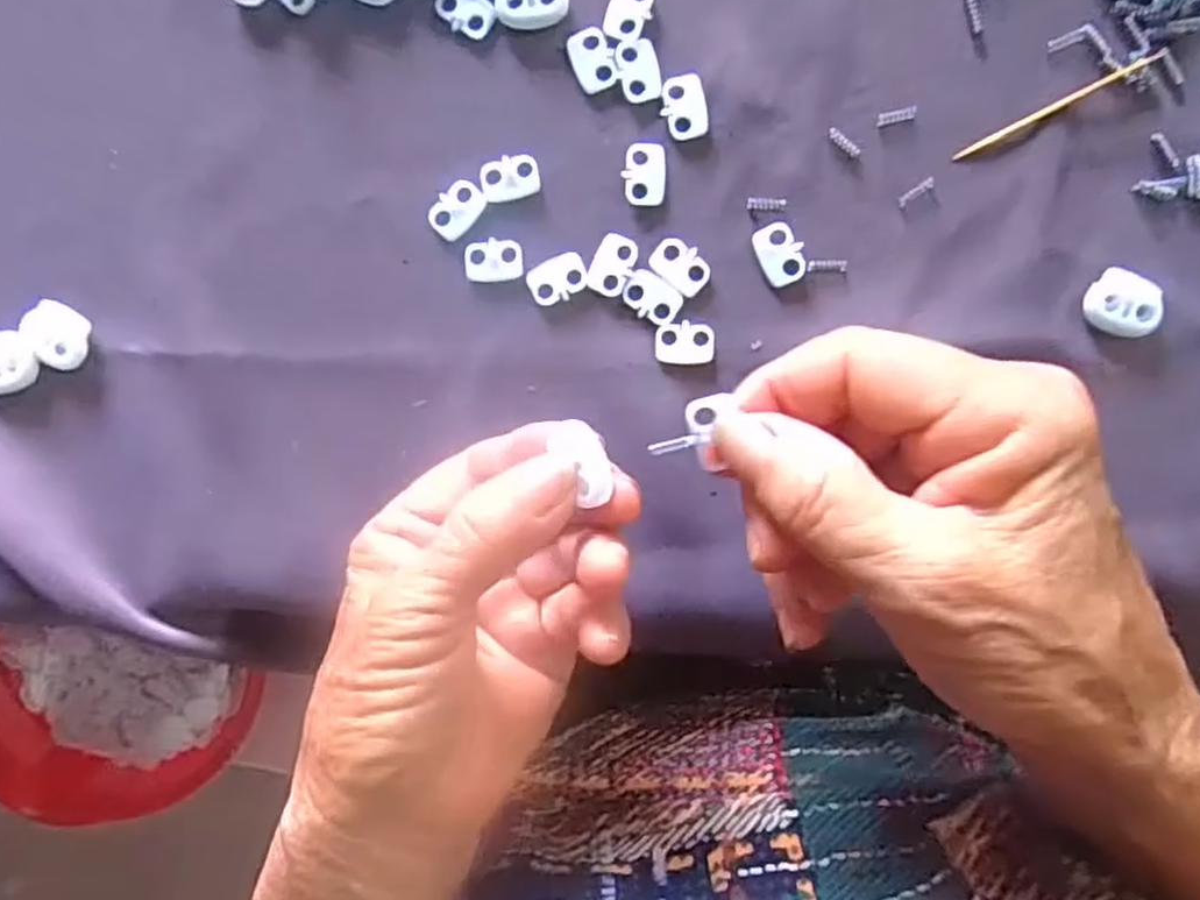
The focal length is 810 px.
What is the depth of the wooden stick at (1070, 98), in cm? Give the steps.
Endpoints: (953, 160), (1164, 54)
Real span ~ 7.1 cm
Span in the image = sqrt((1164 - 953)**2 + (160 - 54)**2) = 236 px
Depth = focal length * real span / span in the image = 810 * 7.1 / 236 = 24.4 cm
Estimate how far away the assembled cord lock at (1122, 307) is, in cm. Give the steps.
Endpoints: (1081, 302), (1164, 302)
Real span ~ 2.5 cm
Span in the image = 1164 - 1081 = 83 px
Depth = focal length * real span / span in the image = 810 * 2.5 / 83 = 24.4 cm
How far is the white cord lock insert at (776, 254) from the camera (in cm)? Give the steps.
Endpoints: (766, 225), (794, 283)
Real span ~ 2.0 cm
Span in the image = sqrt((794 - 766)**2 + (283 - 225)**2) = 64 px
Depth = focal length * real span / span in the image = 810 * 2.0 / 64 = 25.3 cm
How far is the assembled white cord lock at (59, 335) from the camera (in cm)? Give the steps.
Endpoints: (17, 330), (92, 330)
Real span ~ 2.5 cm
Span in the image = 92 - 17 = 75 px
Depth = focal length * real span / span in the image = 810 * 2.5 / 75 = 27.0 cm
